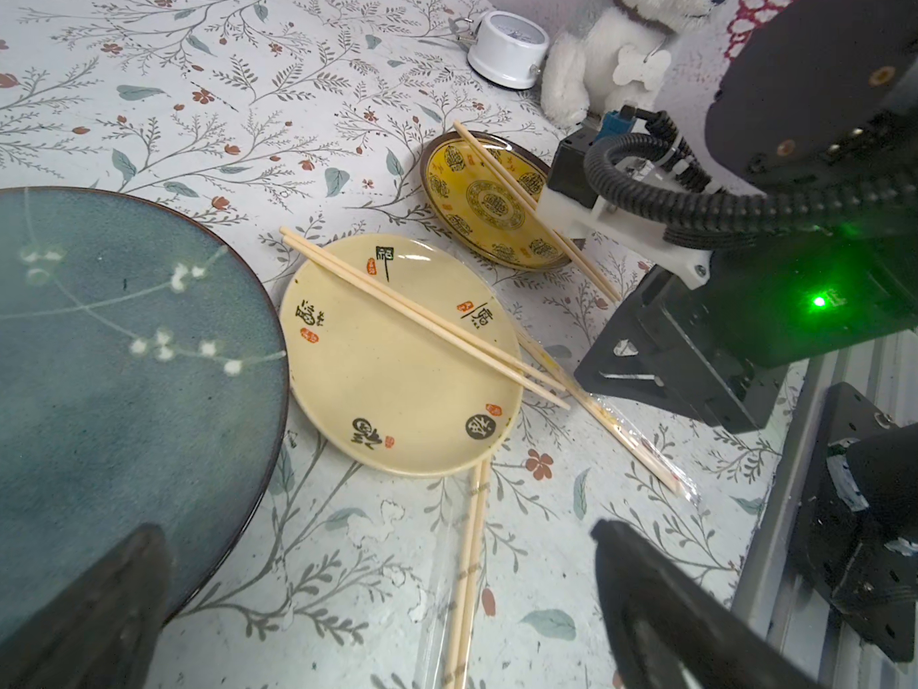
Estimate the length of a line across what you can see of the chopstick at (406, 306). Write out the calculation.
True span ≈ 16.6 cm
Opposite edges: (282, 235), (523, 373)
Span in the image = √((523 - 282)² + (373 - 235)²) = 278 px
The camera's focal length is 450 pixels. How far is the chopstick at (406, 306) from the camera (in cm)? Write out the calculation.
Depth = focal length · true span / span in the image = 450 · 16.6 / 278 = 26.9 cm
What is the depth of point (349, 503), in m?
0.216
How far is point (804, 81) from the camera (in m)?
0.140
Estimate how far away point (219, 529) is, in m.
0.180
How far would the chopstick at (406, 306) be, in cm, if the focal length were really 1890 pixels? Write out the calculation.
Depth = focal length · true span / span in the image = 1890 · 16.6 / 278 = 112.9 cm
